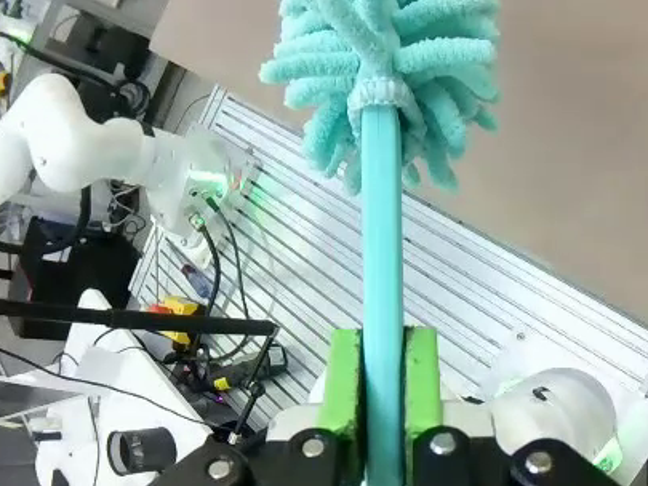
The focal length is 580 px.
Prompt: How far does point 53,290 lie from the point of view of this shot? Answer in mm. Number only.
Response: 2228

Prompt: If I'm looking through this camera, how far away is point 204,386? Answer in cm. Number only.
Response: 106.0

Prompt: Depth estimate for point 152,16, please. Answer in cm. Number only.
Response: 286.9

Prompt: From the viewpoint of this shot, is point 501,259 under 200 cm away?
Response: yes

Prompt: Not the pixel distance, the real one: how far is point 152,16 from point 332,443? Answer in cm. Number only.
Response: 317.1

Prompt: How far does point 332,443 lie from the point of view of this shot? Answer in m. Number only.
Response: 0.104

